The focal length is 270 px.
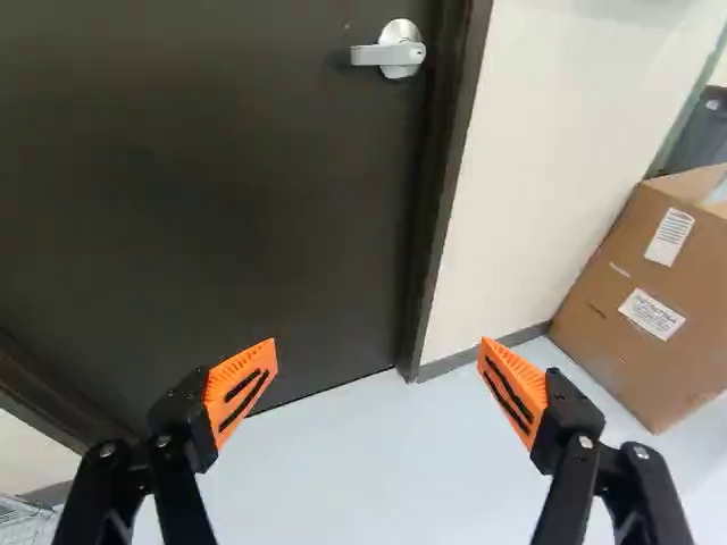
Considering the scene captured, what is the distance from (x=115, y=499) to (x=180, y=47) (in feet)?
1.692

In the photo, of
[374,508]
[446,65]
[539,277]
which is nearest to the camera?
[446,65]

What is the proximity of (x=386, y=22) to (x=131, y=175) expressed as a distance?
0.478m

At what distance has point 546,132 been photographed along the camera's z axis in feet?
1.884

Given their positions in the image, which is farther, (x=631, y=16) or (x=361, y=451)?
(x=361, y=451)

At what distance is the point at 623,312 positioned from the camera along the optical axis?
34.48 inches

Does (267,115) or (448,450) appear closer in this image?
(267,115)

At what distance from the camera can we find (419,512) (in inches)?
27.10

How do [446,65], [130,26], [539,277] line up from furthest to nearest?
[539,277] → [446,65] → [130,26]

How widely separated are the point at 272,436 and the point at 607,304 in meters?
1.172

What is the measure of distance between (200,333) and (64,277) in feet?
0.830

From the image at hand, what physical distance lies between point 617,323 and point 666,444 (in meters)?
0.402

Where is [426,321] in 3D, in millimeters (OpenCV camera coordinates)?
(155, 110, 791)

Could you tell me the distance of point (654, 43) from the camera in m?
0.539

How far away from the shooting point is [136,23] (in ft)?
1.110

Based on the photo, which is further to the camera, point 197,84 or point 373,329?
point 373,329

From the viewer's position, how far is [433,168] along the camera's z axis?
56.2cm

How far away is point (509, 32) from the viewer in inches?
16.79

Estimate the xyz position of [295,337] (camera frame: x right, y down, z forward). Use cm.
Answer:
(-21.3, 14.9, 75.1)

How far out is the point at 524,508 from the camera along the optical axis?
700 mm

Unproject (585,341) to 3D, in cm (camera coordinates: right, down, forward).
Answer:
(79.8, 21.5, 101.5)

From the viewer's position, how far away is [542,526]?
3.14 inches

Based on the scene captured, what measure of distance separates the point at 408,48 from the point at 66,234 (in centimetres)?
62.9
